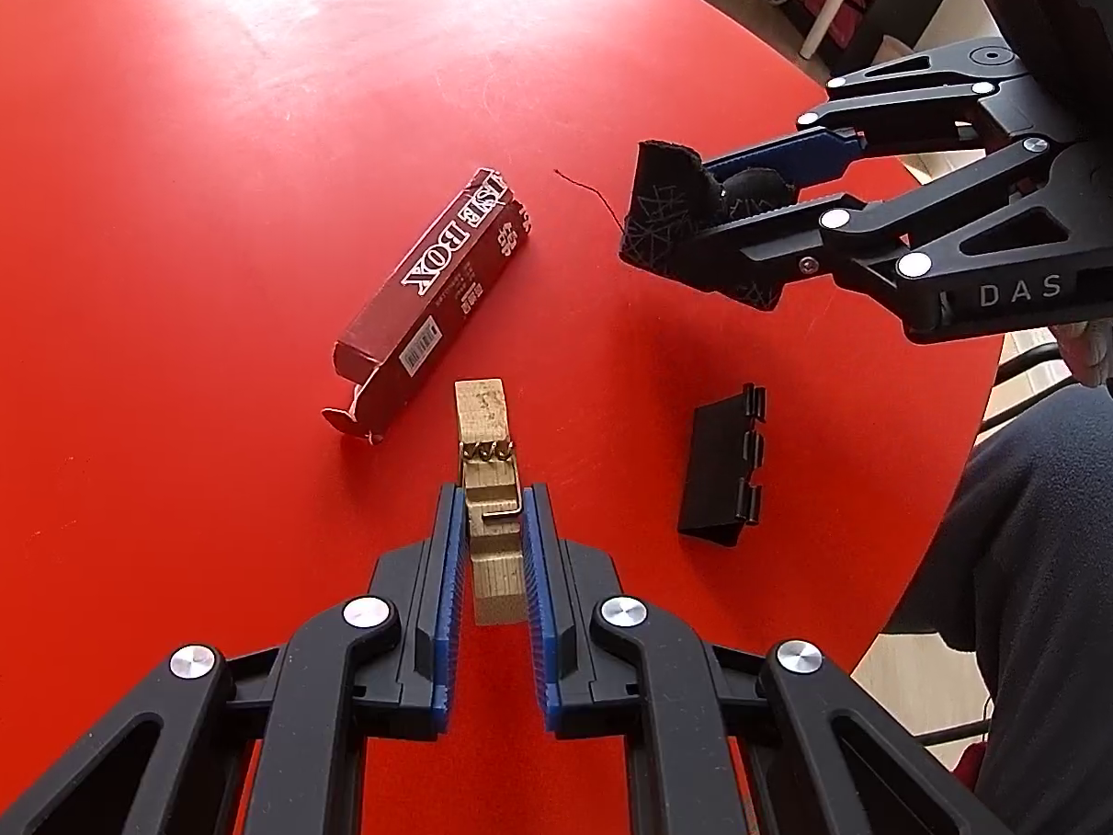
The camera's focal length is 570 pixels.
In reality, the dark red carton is 0.026 metres wide.
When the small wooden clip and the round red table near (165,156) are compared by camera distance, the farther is the round red table.
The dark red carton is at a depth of 0.155 metres.
